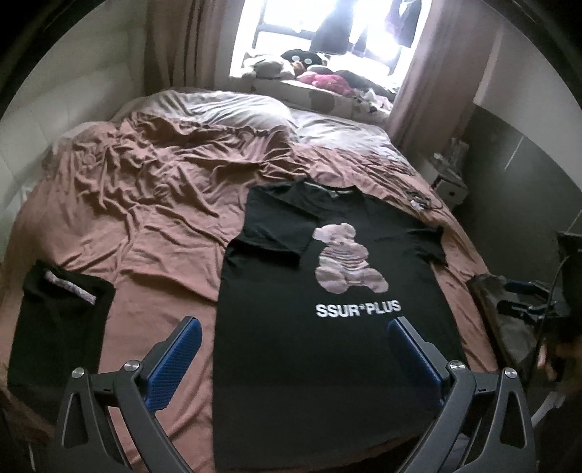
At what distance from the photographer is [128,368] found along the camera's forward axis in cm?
6.2

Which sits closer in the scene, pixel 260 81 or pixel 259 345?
pixel 259 345

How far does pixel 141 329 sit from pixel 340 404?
0.366 metres

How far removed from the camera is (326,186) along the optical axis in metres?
0.688

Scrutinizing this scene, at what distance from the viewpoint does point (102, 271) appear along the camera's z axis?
0.354 m

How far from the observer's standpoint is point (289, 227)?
0.556m

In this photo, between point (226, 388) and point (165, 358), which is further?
point (226, 388)

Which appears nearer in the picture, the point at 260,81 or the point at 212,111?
the point at 212,111

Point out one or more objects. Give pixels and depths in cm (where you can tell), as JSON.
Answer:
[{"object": "black T-shirt", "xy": [327, 346], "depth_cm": 37.5}, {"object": "brown bedsheet", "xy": [146, 204], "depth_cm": 51.7}, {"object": "folded black garment", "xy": [58, 328]}]

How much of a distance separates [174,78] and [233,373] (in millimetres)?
1614

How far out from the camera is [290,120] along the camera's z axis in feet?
3.281

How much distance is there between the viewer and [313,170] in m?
0.704

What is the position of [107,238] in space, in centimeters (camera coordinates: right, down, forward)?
(-44.9, -3.3, 41.0)

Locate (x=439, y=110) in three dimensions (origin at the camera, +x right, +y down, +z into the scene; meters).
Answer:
(1.111, -1.057, 1.147)

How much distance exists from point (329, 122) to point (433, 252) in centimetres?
102.1

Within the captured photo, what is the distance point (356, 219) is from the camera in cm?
64.3

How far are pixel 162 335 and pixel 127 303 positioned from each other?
101mm

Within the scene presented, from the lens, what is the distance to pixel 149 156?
0.573 metres
